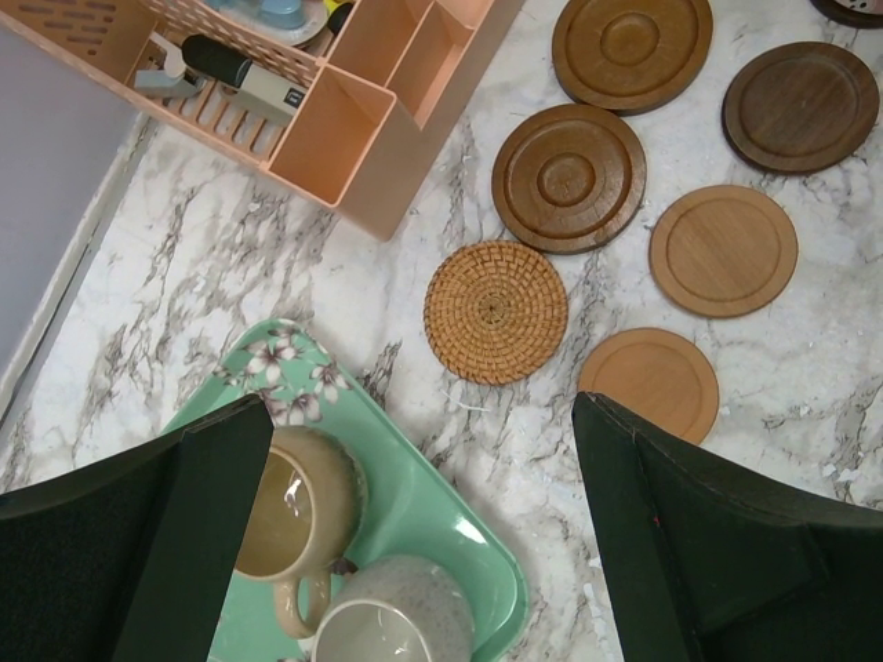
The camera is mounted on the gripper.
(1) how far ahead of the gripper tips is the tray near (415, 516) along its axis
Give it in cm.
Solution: 7.4 centimeters
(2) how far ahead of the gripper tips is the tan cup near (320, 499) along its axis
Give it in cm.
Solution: 5.6 centimeters
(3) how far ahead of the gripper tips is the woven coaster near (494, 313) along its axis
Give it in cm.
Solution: 18.6 centimeters
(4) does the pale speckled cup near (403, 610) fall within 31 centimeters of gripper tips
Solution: yes
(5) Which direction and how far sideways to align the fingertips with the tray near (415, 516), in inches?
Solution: left by 0.6 inches
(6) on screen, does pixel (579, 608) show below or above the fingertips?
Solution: below
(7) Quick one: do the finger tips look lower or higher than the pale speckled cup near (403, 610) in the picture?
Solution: higher
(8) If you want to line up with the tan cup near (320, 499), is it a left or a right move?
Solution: left
